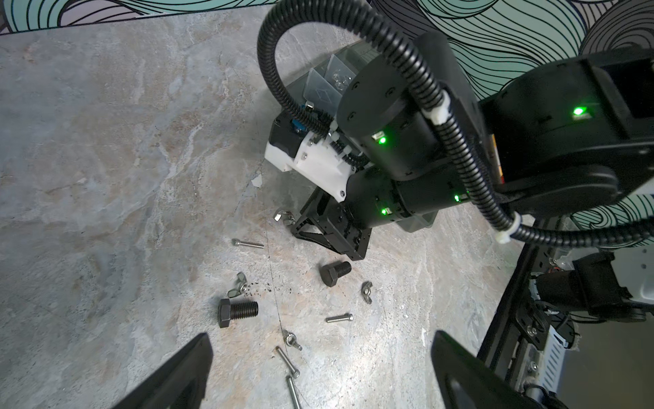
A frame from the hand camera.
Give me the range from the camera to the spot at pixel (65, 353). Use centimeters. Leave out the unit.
20.4
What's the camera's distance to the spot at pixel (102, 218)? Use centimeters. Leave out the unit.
24.9
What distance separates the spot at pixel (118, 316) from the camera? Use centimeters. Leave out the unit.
22.6
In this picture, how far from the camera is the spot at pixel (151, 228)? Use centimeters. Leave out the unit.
26.2
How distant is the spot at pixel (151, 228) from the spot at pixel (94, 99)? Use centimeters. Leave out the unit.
18.2
